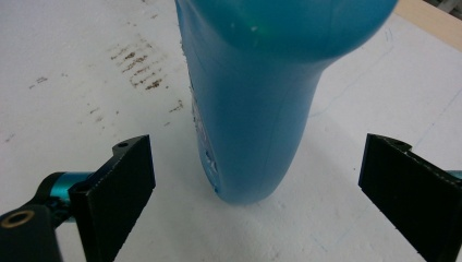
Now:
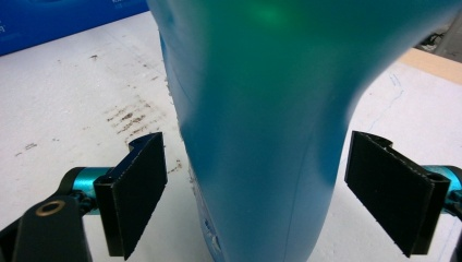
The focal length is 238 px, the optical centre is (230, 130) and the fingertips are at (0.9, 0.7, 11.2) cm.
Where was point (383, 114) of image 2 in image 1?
[369, 68]
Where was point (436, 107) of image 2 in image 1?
[418, 65]
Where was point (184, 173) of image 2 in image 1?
[185, 112]
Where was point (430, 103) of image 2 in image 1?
[415, 60]
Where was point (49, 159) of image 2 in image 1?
[62, 93]
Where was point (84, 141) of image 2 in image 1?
[91, 78]
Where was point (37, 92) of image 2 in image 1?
[35, 23]
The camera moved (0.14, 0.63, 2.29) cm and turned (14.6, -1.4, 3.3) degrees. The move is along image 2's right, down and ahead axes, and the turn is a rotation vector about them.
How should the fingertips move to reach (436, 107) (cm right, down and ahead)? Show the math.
Match in image 1: (418, 65)
Lens distortion: small
With the camera's turn undone = (418, 65) rotated by (-14.6, 1.4, -3.3) degrees = (417, 116)
Disparity in x = 417 − 436 = -19 px
Pixels from centre = 417 − 230 = 187 px
Depth = (focal length × move right − pixels from centre × move ahead) ÷ disparity = (238 × 0.14 − 187 × 2.29) ÷ (-19) = (33.32 − 428.23) ÷ (-19) = -394.91 ÷ (-19) = 20.8 cm
Right of the camera ≈ 18.2 cm
Down from the camera ≈ -2.0 cm
From the fingertips = (right, down, depth) − fingertips = (18.2, -2.0, 20.8) − (0.9, 0.7, 11.2) = (17.3, -2.7, 9.6) cm
Would closing now pinch that exact spot? no
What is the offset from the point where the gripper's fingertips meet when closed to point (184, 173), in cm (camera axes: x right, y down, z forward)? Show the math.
Match in image 1: (185, 112)
Lens distortion: small
With the camera's turn undone = (185, 112) rotated by (-14.6, 1.4, -3.3) degrees = (191, 176)
Disparity in x = 191 − 184 = 7 px, too small to triangulate
Depth ≈ 17.7 cm
Right of the camera = (x − centre x) × depth ÷ focal length = (184 − 230) × 17.7 ÷ 238 = -3.4 cm
Down from the camera = (y − centre y) × depth ÷ focal length = (173 − 130) × 17.7 ÷ 238 = 3.2 cm
From the fingertips = (right, down, depth) − fingertips = (-3.4, 3.2, 17.7) − (0.9, 0.7, 11.2) = (-4.3, 2.5, 6.5) cm
Would closing now pinch that exact spot? no
